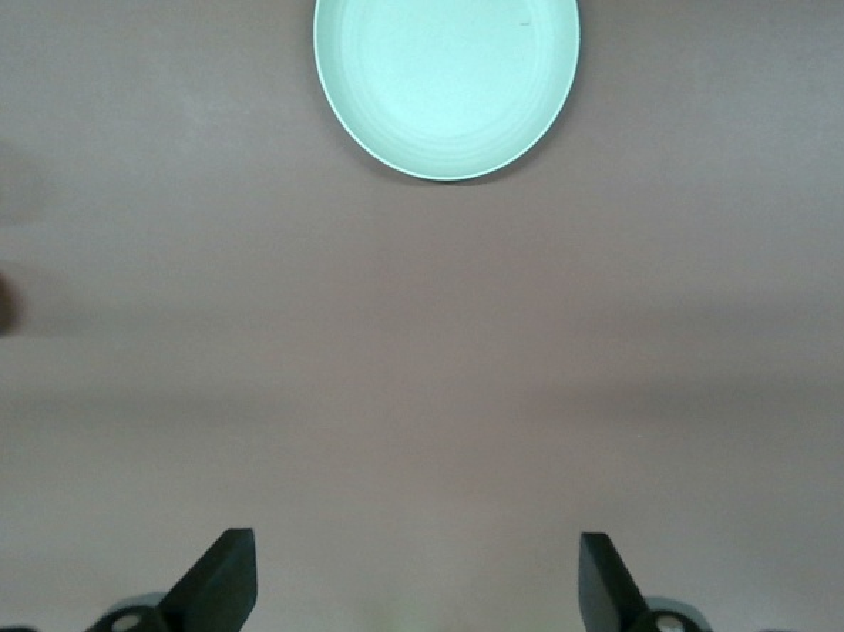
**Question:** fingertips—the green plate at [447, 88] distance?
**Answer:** roughly 43.9 centimeters

